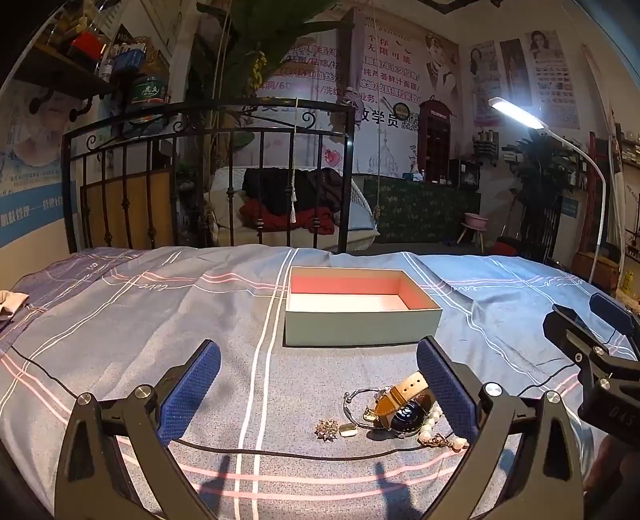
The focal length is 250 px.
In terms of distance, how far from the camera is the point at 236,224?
4.881 feet

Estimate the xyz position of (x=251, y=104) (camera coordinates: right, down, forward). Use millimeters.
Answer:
(-244, -591, 709)

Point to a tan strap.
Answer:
(404,410)

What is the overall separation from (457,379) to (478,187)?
12.369ft

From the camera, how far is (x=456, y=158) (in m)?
2.897

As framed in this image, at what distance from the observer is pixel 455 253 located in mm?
2406

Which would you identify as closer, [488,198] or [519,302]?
[519,302]

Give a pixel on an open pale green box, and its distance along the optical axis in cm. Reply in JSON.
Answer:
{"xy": [362, 322], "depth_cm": 27.9}

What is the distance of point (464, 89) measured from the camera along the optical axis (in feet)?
8.180

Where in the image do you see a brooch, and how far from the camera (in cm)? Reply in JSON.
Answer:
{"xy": [326, 429], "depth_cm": 16.9}

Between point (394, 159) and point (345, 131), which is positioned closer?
point (345, 131)

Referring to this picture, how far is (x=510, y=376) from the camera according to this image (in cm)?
20.7

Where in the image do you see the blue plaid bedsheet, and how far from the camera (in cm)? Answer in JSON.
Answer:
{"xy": [120, 328], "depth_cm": 25.5}

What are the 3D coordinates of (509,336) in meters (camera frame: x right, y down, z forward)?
(0.294, 0.104, 0.288)

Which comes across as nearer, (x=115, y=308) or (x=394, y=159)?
(x=115, y=308)

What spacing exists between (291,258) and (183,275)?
241 millimetres

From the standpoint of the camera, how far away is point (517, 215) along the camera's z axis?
2233 millimetres

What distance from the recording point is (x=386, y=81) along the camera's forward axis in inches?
93.06

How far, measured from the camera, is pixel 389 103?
248.9 centimetres

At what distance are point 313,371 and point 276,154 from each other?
98.81 inches

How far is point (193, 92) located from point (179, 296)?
2.454 metres

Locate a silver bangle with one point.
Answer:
(350,397)
